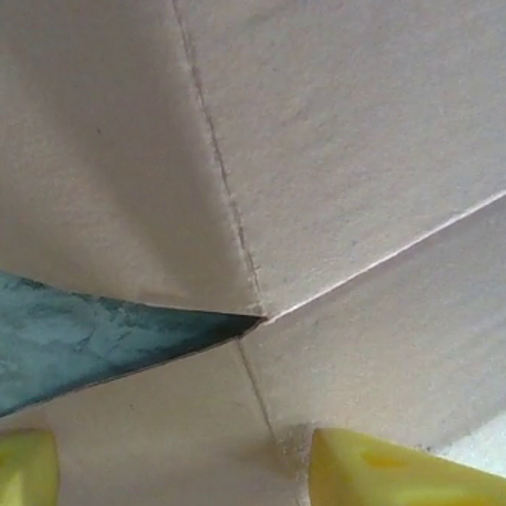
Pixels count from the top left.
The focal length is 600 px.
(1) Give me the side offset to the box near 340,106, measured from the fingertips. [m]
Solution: That's 0.022 metres right.
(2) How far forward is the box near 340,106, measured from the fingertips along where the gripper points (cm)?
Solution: I'd say 1.5 centimetres.
